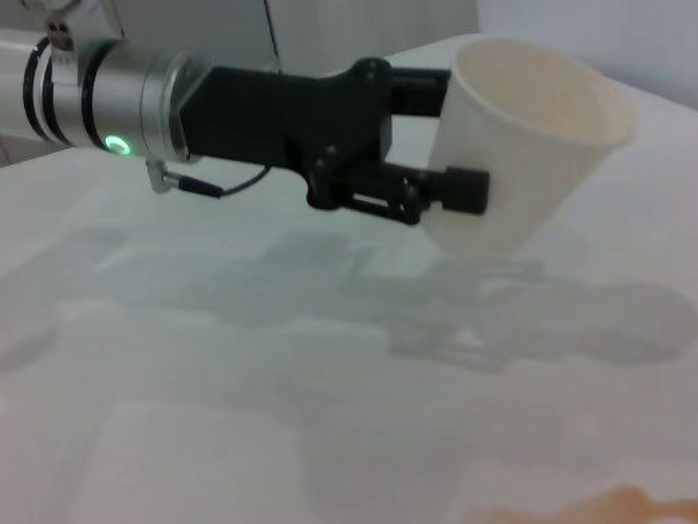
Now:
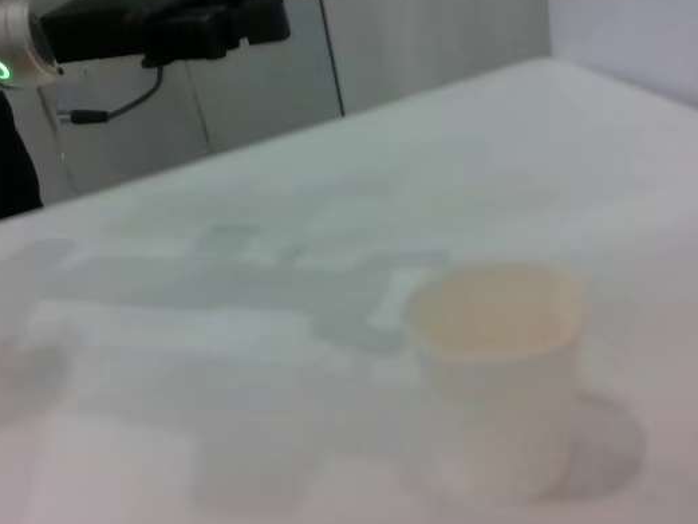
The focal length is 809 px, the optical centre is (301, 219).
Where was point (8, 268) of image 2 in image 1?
out of view
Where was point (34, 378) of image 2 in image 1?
out of view
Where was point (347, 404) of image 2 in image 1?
[275, 349]
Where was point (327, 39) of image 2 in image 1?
[269, 20]
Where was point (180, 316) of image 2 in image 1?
[113, 274]
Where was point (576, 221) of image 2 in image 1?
hidden
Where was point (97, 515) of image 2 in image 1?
[28, 457]
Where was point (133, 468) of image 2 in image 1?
[65, 413]
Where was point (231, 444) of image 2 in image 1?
[161, 388]
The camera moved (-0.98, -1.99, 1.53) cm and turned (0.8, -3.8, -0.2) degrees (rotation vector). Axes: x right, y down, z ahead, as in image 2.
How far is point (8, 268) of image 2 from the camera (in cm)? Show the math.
Match in image 1: out of view, so can't triangulate
Depth ≈ 64.6 cm
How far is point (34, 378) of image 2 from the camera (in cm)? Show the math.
Match in image 1: out of view, so can't triangulate
Depth ≈ 50.6 cm
